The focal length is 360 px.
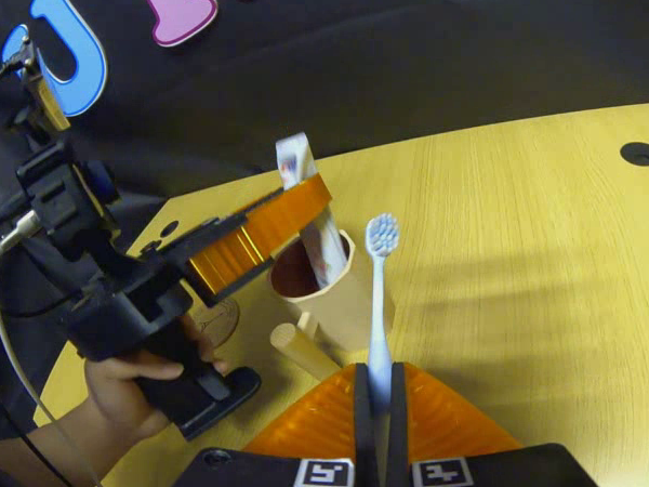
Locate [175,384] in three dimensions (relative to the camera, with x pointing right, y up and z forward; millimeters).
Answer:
(-103, -108, 201)

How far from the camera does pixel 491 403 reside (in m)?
0.202

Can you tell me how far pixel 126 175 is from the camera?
72.9 cm

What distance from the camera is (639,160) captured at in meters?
0.255

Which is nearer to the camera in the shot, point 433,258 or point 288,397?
point 288,397

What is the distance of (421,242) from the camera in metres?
0.351

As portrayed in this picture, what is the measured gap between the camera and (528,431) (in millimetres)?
172

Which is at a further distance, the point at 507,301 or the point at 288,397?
the point at 288,397

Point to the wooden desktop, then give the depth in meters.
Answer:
(603,301), 0.202 meters

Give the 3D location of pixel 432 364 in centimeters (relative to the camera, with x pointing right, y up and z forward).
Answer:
(8.1, -11.0, 25.0)

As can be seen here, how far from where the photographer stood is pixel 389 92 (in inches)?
16.83

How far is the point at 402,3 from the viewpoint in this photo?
301 millimetres

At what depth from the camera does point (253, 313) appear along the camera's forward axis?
405mm

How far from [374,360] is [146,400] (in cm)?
16.3

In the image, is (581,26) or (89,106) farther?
(89,106)

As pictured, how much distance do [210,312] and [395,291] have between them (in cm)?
25.4

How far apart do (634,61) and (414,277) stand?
1.440ft

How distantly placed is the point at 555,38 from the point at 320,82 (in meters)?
0.323
